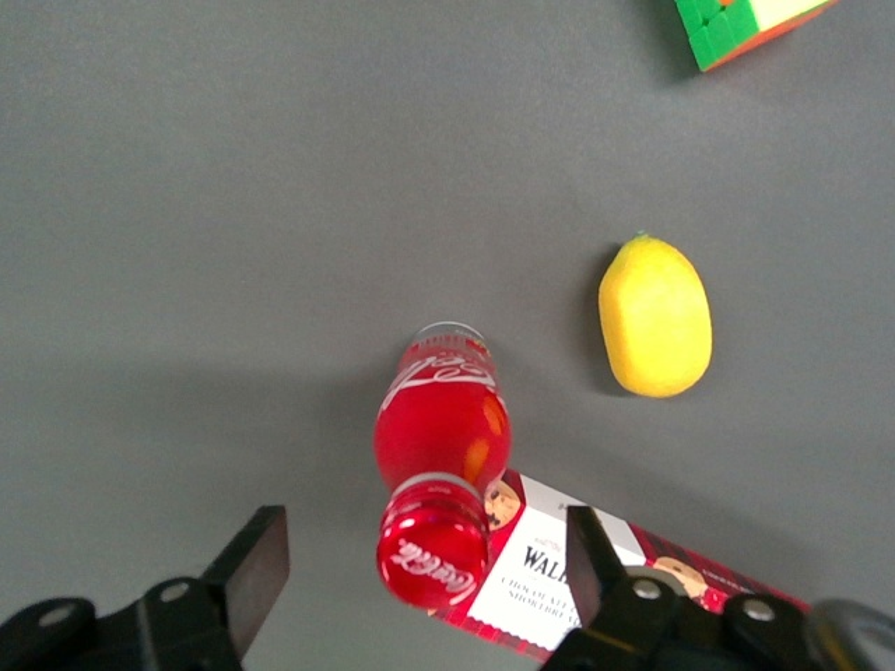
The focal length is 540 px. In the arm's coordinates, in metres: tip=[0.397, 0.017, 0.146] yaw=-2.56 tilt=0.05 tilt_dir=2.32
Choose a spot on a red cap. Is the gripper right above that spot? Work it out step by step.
Red cap: pixel (432, 557)
Where the gripper would land: (420, 521)
Offset right in the picture ≈ 0.005 m
Offset up in the picture ≈ 0.002 m
Picture right, in the arm's axes = (cos(yaw), sin(yaw)) = (cos(-2.56), sin(-2.56)) = (-0.836, -0.549)
Picture up, in the arm's axes = (-sin(yaw), cos(yaw)) = (0.549, -0.836)
Move = offset right × picture right + offset up × picture up = 0.005 × (-0.836, -0.549) + 0.002 × (0.549, -0.836) = (-0.003, -0.004) m
Goal = tip + move = (0.397, 0.017) + (-0.003, -0.004) = (0.394, 0.013) m
Length of the move = √((-0.003)² + (-0.004)²) = 0.005 m
Lined up (within 0.02 m)? 0.005 < 0.02, so yes
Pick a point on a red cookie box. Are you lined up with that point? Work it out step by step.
Red cookie box: pixel (534, 571)
Where the gripper would land: (420, 521)
Offset right in the picture ≈ 0.052 m
Offset up in the picture ≈ -0.100 m
Picture right, in the arm's axes = (cos(yaw), sin(yaw)) = (cos(-2.56), sin(-2.56)) = (-0.836, -0.549)
Picture up, in the arm's axes = (-sin(yaw), cos(yaw)) = (0.549, -0.836)
Move = offset right × picture right + offset up × picture up = 0.052 × (-0.836, -0.549) + (-0.100) × (0.549, -0.836) = (-0.098, 0.055) m
Goal = tip + move = (0.397, 0.017) + (-0.098, 0.055) = (0.299, 0.072) m
Length of the move = √((-0.098)² + 0.055²) = 0.112 m
Lined up (within 0.02 m)? 0.112 ≥ 0.02, so no
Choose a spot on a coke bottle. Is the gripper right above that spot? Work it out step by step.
Coke bottle: pixel (441, 448)
Where the gripper would land: (420, 521)
Offset right in the picture ≈ 0.006 m
Offset up in the picture ≈ 0.014 m
Picture right, in the arm's axes = (cos(yaw), sin(yaw)) = (cos(-2.56), sin(-2.56)) = (-0.836, -0.549)
Picture up, in the arm's axes = (-sin(yaw), cos(yaw)) = (0.549, -0.836)
Move = offset right × picture right + offset up × picture up = 0.006 × (-0.836, -0.549) + 0.014 × (0.549, -0.836) = (0.003, -0.015) m
Goal = tip + move = (0.397, 0.017) + (0.003, -0.015) = (0.400, 0.002) m
Length of the move = √(0.003² + (-0.015)²) = 0.015 m
Lined up (within 0.02 m)? 0.015 < 0.02, so yes
